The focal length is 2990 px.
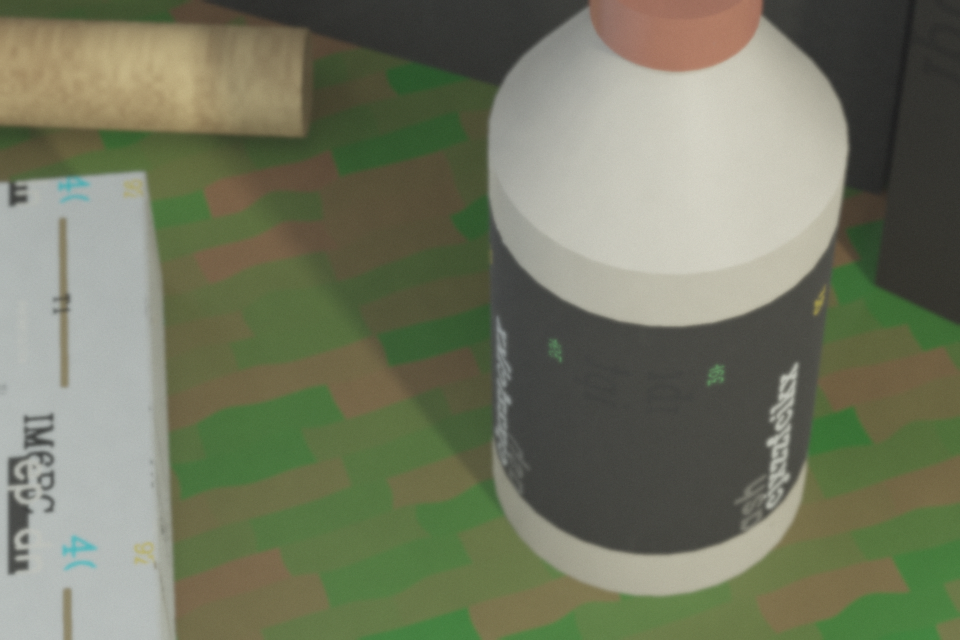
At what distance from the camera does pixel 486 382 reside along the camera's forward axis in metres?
0.646

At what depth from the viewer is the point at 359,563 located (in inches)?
24.33

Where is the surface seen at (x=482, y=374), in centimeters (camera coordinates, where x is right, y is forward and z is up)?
(0.1, 64.7, -1.2)

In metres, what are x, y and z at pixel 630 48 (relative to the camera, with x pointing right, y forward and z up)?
(0.026, 0.512, 0.047)

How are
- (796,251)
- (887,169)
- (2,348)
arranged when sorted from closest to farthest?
(796,251) < (2,348) < (887,169)

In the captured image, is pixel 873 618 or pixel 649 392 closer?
pixel 649 392

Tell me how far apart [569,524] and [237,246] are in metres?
0.116

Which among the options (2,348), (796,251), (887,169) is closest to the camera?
(796,251)

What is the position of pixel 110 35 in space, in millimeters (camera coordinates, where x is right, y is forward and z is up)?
(-84, 675, 64)

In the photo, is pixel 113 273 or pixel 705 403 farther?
pixel 113 273

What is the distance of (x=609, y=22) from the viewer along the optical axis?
512mm

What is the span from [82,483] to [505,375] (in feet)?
0.280

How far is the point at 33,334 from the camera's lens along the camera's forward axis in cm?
60.6

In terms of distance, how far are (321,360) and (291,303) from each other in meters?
0.017

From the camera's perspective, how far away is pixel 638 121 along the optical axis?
521 millimetres

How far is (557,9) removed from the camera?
670mm

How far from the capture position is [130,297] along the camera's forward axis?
2.008ft

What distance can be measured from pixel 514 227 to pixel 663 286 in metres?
0.031

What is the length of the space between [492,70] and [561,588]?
0.140m

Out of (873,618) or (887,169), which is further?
(887,169)

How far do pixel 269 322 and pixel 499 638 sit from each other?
9.6 centimetres

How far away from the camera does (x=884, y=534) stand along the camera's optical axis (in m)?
0.621

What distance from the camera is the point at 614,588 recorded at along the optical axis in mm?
612
